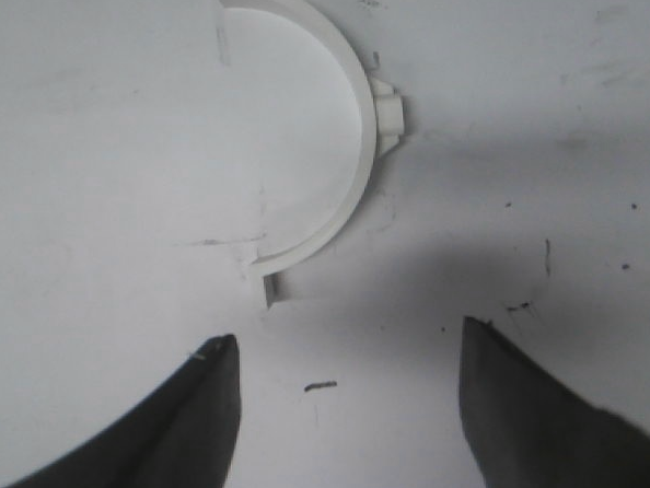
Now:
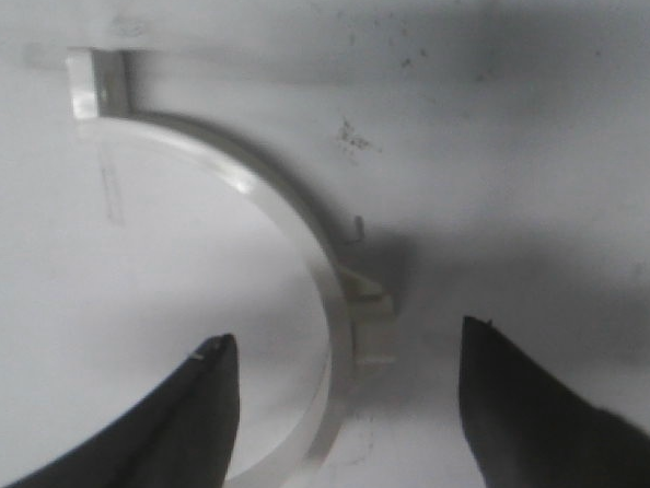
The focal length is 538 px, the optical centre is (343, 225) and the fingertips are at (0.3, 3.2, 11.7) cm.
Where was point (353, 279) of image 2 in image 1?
[376, 84]
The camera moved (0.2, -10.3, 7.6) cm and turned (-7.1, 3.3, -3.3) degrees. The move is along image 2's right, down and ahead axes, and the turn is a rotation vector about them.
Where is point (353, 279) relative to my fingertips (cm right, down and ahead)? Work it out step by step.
Same point in image 1: (376, 84)
Lens distortion: small
With the camera's turn undone = (376, 84) rotated by (7.1, -3.3, 3.3) degrees = (356, 12)
Disparity in y = 12 - 279 = -267 px
Pixels from centre = 12 - 225 = -213 px
Depth = (focal length * move down - pixels from centre * move ahead) / disparity = (538 * (-10.3) - (-213) * 7.6) / (-267) = (-5541.4 - (-1618.8)) / (-267) = -3922.6 / (-267) = 14.7 cm
Right of the camera = (x - centre x) * depth / focal length = (353 - 343) * 14.7 / 538 = 0.3 cm
Down from the camera = (y - centre y) * depth / focal length = (279 - 225) * 14.7 / 538 = 1.5 cm
From the fingertips = (right, down, depth) - fingertips = (0.3, 1.5, 14.7) - (0.3, 3.2, 11.7) = (0.0, -1.7, 3.0) cm
Between the fingers? no
